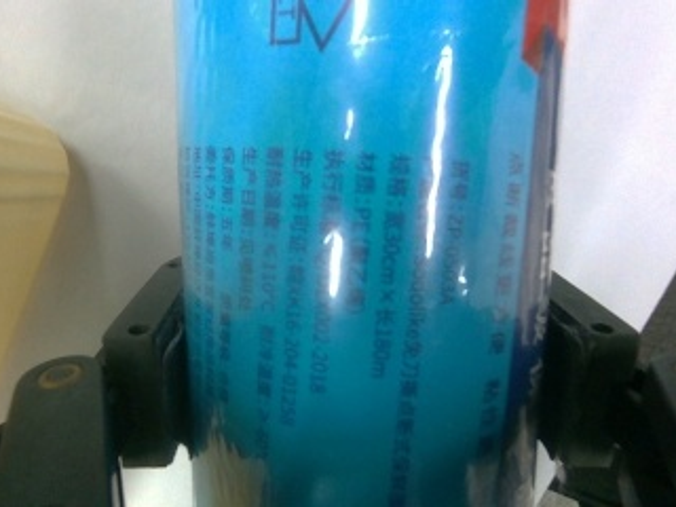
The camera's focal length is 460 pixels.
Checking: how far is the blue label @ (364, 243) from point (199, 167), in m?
roughly 0.025 metres
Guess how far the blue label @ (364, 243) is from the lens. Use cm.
roughly 5.4 centimetres
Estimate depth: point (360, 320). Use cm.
roughly 5.6 centimetres
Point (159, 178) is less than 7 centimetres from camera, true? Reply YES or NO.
NO
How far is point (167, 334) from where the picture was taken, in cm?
roughly 7.3 centimetres
